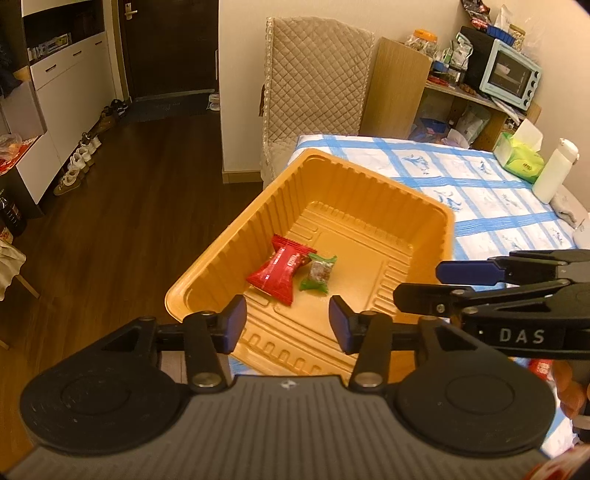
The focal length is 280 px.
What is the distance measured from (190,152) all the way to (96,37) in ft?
5.17

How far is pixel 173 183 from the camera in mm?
1545

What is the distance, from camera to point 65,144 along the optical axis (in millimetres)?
1442

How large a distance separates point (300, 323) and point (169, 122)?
91.13 inches

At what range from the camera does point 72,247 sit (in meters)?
1.16

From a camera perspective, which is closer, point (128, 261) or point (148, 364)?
point (148, 364)

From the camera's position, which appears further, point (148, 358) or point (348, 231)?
point (348, 231)

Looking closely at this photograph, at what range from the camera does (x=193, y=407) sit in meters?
0.05

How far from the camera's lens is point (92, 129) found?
1799 mm

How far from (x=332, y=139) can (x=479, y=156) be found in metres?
0.43

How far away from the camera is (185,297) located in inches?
8.16

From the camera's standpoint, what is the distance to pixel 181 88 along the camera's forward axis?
2420 mm

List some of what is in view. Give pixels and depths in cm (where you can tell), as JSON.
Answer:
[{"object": "green tissue pack", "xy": [522, 162]}, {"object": "smaller green-wrapped sweet", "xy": [319, 273], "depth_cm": 28.3}, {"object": "white bottle", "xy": [553, 173]}, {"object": "blue-checked cloth", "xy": [479, 192], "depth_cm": 46.7}, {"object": "red-wrapped snack", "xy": [277, 273], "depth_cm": 27.1}, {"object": "ribbed orange tray", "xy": [258, 221], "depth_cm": 28.1}]

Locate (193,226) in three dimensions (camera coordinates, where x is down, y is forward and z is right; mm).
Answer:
(-38, 1333, -479)

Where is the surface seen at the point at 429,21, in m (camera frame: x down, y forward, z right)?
(-1.041, 0.916, 0.695)

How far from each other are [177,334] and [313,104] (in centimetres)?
111.7

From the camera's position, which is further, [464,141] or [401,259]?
[464,141]

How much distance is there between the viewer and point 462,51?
915mm
